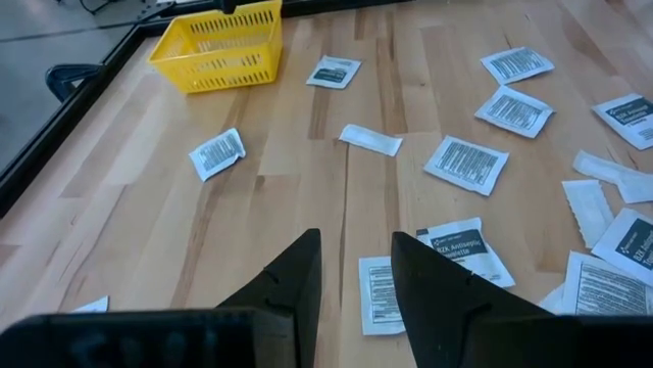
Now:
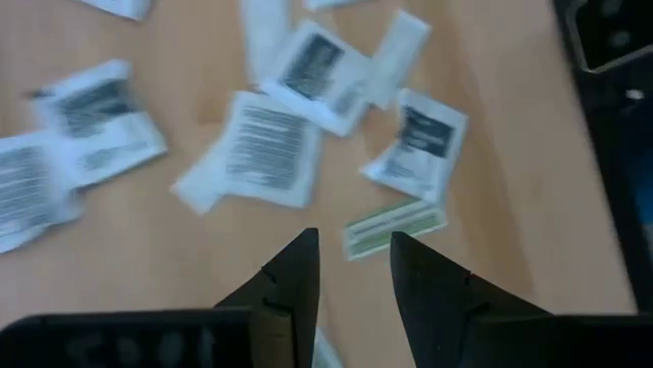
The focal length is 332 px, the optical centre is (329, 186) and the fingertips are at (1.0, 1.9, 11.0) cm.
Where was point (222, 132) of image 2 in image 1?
[564, 280]
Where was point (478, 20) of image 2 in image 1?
out of view
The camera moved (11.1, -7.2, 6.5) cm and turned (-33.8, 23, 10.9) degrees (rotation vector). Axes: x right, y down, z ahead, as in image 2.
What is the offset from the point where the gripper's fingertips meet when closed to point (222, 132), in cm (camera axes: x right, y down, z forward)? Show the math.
Match in image 1: (564, 280)
Lens distortion: small
Corrected for the turn = (564, 280) rotated by (33.8, -23, -10.9) degrees = (398, 48)
Shift in x = 398 − 222 = 176 px
Pixels from centre = 398 − 329 = 69 px
Depth = (focal length × move right − pixels from centre × move ahead) ÷ shift = (332 × 11.1 − 69 × 6.5) ÷ 176 = (3685.2 − 448.5) ÷ 176 = 3236.7 ÷ 176 = 18.4 cm
Right of the camera = (x − centre x) × depth ÷ focal length = (222 − 329) × 18.4 ÷ 332 = -5.9 cm
Down from the camera = (y − centre y) × depth ÷ focal length = (132 − 186) × 18.4 ÷ 332 = -3.0 cm
From the fingertips = (right, down, depth) − fingertips = (-5.9, -3.0, 18.4) − (1.0, 1.9, 11.0) = (-6.9, -4.9, 7.4) cm
Between the fingers? no
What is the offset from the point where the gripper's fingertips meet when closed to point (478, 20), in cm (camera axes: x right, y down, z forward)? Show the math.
Match in image 1: out of view, so can't triangulate
Depth ≈ 20.1 cm
Right of the camera ≈ 9.1 cm
Down from the camera ≈ -10.2 cm
From the fingertips = (right, down, depth) − fingertips = (9.1, -10.2, 20.1) − (1.0, 1.9, 11.0) = (8.1, -12.1, 9.1) cm
Between the fingers? no
